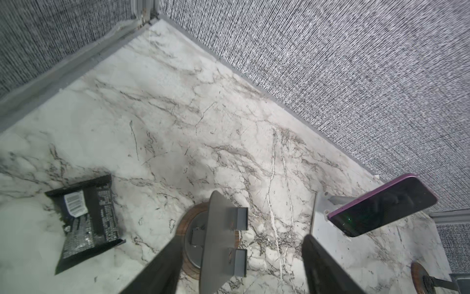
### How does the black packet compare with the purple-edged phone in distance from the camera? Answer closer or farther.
Closer

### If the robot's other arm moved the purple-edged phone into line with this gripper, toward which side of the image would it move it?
Left

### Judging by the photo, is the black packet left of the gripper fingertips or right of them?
Left

